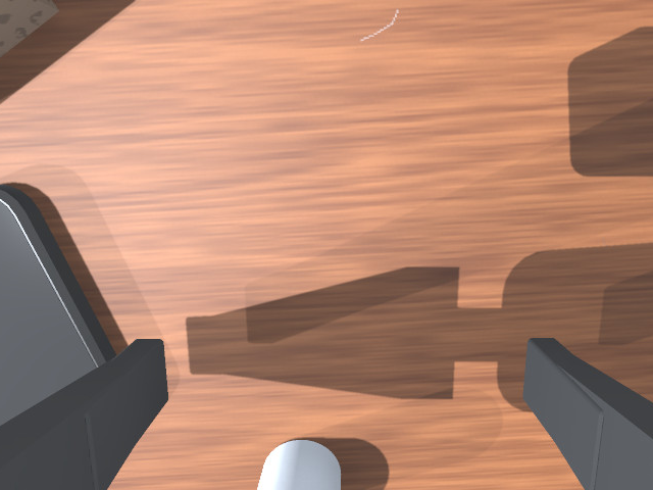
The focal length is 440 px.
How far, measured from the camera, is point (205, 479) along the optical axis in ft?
0.45

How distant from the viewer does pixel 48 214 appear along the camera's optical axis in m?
0.12

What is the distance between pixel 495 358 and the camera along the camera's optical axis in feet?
0.40

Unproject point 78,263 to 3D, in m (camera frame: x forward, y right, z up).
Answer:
(0.124, -0.067, -0.005)

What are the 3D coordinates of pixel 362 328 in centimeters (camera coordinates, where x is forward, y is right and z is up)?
(12.3, 1.0, -2.3)

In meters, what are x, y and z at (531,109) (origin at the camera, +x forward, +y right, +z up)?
(0.109, 0.052, 0.034)

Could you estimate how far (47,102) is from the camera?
0.12 meters

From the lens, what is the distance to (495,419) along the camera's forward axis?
0.13 metres

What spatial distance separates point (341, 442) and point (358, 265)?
2.15 inches

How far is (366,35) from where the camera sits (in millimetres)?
108

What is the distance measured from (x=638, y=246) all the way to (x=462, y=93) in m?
0.06

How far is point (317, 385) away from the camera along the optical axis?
0.13 m

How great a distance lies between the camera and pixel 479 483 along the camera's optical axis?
131 millimetres

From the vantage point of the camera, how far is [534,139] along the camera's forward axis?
0.11m

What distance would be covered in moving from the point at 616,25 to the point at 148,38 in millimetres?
115

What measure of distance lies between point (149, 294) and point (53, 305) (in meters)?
0.02
